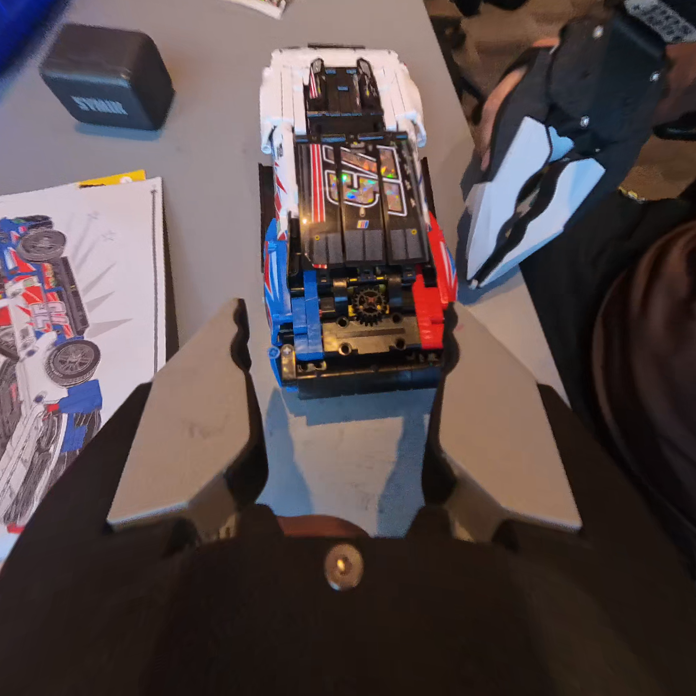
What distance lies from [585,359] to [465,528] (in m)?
0.37

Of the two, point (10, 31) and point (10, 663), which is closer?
point (10, 663)

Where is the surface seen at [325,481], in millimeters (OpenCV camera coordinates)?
(-15, 86, 224)

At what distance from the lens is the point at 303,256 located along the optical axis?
0.631 feet

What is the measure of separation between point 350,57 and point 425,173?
0.343 ft

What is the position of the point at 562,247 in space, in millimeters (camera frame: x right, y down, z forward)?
(242, -115, 375)

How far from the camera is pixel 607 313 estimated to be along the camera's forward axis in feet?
1.14

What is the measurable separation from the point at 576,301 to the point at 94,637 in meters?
0.44

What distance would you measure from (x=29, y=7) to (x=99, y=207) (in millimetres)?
230

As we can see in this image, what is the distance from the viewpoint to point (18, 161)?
274 millimetres

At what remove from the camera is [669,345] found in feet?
0.94

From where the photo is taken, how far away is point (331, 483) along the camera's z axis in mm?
224

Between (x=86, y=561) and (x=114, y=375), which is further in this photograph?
(x=114, y=375)

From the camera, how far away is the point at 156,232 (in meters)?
0.25

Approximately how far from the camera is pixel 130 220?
0.26m

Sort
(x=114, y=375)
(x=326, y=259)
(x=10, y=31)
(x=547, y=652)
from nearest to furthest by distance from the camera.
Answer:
(x=547, y=652) < (x=326, y=259) < (x=114, y=375) < (x=10, y=31)

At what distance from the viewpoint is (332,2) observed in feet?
1.13

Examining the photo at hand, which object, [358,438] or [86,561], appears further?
[358,438]

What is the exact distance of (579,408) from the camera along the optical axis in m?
0.35

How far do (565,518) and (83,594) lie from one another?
0.08m

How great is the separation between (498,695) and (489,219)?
227 mm

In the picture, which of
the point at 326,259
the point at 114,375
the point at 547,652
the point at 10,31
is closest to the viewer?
the point at 547,652

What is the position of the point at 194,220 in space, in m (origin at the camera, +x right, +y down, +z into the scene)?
(-0.125, -0.105, 0.269)
